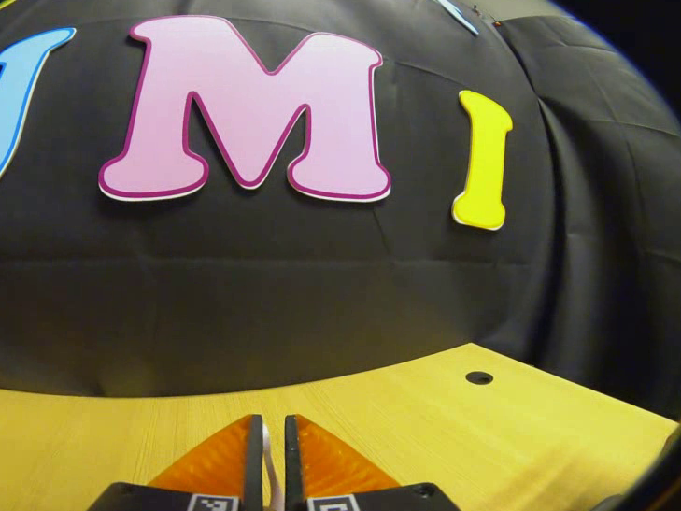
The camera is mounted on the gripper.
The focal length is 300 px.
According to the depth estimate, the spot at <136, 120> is 0.24m from the camera.
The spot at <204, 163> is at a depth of 0.29m.
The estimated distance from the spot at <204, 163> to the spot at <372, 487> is 0.34m.
